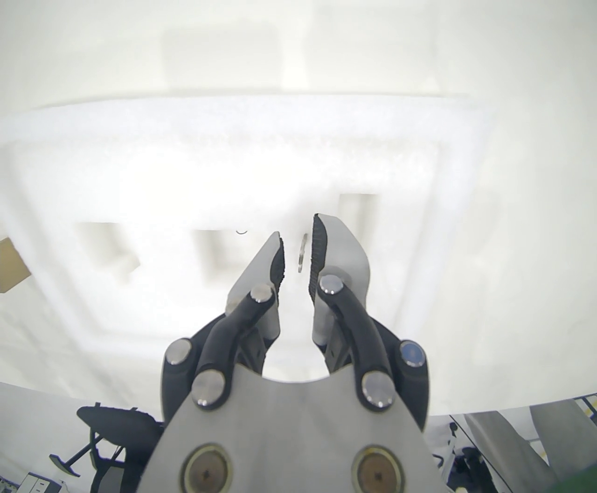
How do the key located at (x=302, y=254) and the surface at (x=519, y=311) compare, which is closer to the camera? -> the key located at (x=302, y=254)
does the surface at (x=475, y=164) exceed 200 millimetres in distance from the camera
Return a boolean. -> false
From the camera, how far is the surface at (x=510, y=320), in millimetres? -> approx. 215 millimetres
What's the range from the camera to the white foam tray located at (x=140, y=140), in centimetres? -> approx. 11.9 centimetres
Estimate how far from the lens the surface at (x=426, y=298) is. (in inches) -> approx. 6.0 inches
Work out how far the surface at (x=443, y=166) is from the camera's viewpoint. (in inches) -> approx. 4.5 inches
